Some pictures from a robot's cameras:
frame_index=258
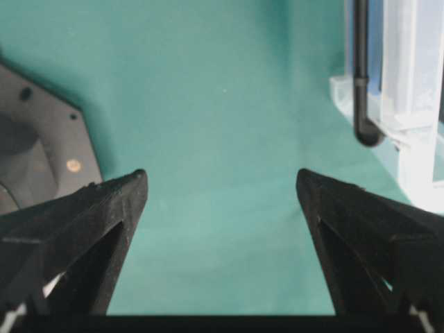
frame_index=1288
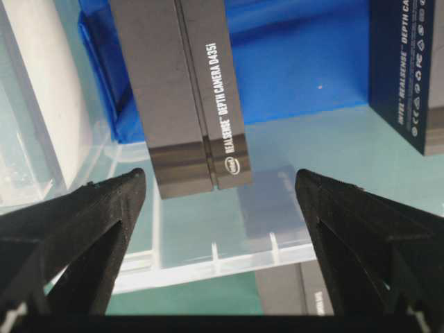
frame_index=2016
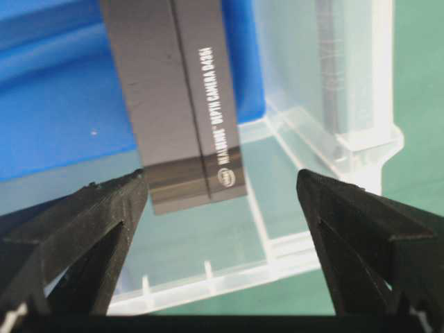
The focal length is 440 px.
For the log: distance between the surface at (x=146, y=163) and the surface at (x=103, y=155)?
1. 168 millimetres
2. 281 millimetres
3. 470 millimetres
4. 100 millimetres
4.
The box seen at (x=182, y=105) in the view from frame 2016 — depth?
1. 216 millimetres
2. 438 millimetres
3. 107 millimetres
1.
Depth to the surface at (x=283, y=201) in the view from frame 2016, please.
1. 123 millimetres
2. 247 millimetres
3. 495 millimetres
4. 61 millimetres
2.
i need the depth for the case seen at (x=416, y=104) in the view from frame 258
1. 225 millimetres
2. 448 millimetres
1.
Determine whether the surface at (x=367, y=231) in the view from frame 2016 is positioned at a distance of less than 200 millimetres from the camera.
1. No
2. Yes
2.
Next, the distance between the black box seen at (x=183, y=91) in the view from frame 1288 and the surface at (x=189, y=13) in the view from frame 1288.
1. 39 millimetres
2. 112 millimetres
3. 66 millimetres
1.
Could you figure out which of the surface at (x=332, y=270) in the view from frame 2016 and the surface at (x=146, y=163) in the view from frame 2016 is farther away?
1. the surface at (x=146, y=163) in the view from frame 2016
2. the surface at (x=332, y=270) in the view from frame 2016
1.
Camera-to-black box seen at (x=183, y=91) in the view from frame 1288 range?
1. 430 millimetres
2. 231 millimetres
2.
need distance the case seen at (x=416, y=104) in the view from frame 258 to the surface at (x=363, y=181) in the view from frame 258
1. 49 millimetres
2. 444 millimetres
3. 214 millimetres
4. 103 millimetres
3.
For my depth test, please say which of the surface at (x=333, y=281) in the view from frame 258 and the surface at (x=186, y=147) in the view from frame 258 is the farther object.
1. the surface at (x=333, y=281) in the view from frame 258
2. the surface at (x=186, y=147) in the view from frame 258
2.
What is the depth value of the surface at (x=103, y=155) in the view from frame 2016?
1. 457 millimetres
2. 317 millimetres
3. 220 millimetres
2.
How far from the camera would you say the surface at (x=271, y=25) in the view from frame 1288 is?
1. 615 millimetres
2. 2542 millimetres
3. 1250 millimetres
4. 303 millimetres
4.
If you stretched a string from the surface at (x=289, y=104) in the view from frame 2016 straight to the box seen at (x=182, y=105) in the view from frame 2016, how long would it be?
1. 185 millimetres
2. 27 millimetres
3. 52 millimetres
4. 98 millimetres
4.
